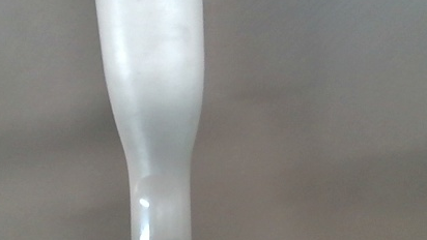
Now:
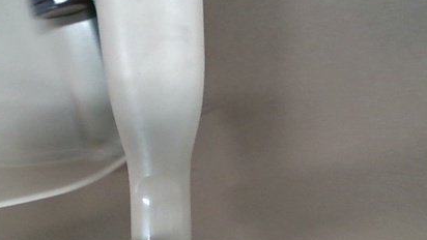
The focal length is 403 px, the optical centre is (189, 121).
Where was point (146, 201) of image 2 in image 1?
moved
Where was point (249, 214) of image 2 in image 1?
out of view
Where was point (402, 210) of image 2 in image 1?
out of view
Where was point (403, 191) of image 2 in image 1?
out of view
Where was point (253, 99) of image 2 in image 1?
out of view
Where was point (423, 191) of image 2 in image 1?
out of view
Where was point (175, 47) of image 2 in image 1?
moved
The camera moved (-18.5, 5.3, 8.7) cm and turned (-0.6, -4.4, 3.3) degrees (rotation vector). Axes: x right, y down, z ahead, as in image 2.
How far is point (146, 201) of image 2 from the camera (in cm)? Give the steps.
In image 1: it moved, so can't triangulate
Estimated depth ~ 15.6 cm
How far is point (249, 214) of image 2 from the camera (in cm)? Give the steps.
In image 1: out of view, so can't triangulate
Estimated depth ~ 21.1 cm
